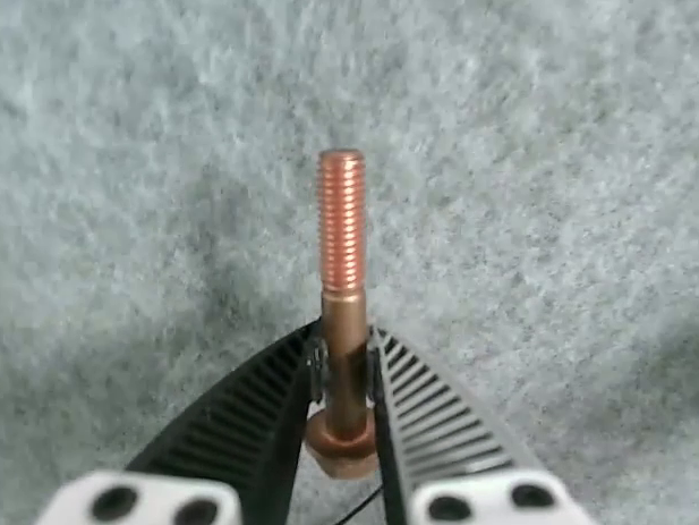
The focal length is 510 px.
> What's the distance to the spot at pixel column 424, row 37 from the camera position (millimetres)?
Depth: 143mm.
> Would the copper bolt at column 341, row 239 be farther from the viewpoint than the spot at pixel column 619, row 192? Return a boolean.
false
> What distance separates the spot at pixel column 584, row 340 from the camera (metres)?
0.19m or so.
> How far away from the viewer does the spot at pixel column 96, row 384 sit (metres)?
It's about 0.18m away.
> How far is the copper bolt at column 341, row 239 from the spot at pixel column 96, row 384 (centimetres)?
The distance is about 12cm.
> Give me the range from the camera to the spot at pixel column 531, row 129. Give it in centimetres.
It's roughly 16cm from the lens.
